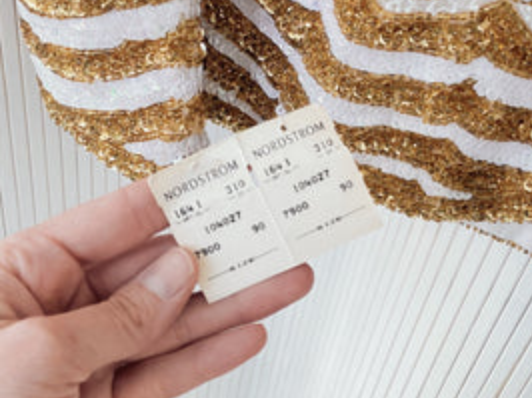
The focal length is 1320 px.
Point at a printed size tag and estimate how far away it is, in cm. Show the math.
Location: (265, 201)
Edge pixels: (173, 233), (357, 169)
Apparent size = sqrt((357 - 173)^2 + (233 - 169)^2) = 195 px
True size: about 6.2 cm
Distance from the camera = focal length * true size / apparent size = 1320 * 6.2 / 195 = 42.0 cm
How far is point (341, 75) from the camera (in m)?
0.408
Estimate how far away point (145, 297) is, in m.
0.451
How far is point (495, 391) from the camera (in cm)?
58.4
